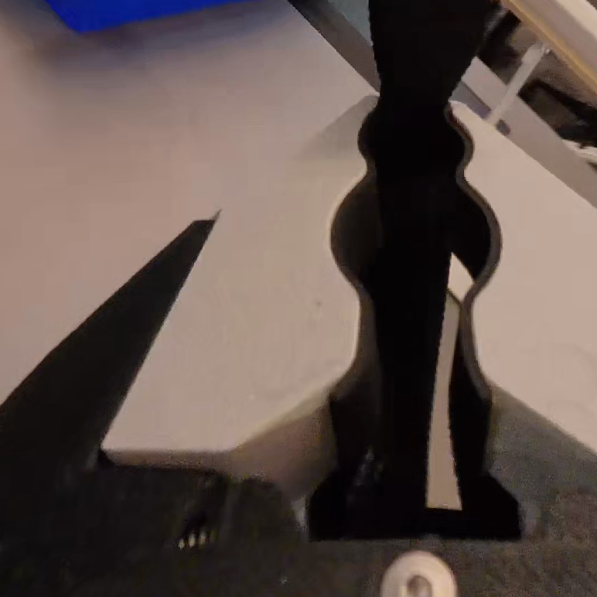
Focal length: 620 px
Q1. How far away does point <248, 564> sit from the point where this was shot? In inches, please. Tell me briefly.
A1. The camera is separated from point <248, 564> by 2.3 inches.

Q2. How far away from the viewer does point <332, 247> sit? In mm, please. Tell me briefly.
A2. Point <332, 247> has a depth from the camera of 92 millimetres.

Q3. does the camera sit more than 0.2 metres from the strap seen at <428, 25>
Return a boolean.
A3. false

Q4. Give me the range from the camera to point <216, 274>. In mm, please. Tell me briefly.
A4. Point <216, 274> sits 90 millimetres from the camera.

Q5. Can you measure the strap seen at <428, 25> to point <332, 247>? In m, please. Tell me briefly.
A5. The estimated distance from point <332, 247> to the strap seen at <428, 25> is 0.045 metres.

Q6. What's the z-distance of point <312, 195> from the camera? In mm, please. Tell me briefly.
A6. The distance from the camera to point <312, 195> is 100 millimetres.

